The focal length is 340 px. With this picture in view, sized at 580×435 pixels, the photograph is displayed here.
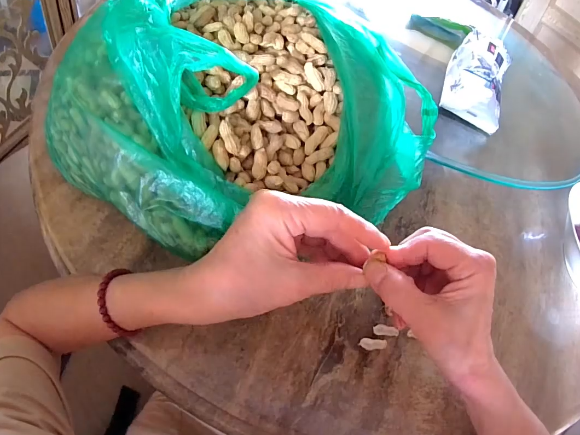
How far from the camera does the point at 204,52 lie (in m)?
0.212

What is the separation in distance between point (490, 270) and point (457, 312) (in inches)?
1.35

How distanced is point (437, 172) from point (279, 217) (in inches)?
11.51

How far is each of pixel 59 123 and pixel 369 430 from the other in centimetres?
39.0

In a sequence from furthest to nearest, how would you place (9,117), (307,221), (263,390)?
1. (9,117)
2. (263,390)
3. (307,221)

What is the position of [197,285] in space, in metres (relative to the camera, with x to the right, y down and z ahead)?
(-0.055, 0.041, 0.193)

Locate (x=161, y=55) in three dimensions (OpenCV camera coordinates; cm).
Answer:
(-9.7, -11.8, 21.5)

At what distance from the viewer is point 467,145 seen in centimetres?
42.3

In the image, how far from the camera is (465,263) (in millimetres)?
184

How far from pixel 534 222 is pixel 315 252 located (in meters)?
0.346

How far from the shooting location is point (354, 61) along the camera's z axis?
293mm

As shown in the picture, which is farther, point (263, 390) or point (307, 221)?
point (263, 390)

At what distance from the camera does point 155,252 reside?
0.969ft

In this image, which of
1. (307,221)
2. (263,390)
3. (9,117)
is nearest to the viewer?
(307,221)

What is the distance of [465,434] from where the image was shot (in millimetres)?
233

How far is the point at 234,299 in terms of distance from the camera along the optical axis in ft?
0.632

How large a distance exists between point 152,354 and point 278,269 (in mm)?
150

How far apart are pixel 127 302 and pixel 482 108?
1.449 feet

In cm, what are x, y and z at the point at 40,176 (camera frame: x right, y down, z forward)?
(-30.1, -4.5, 32.0)

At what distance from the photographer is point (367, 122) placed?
0.287 m

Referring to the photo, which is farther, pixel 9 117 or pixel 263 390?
pixel 9 117

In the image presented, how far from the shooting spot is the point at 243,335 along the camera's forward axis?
0.271 m
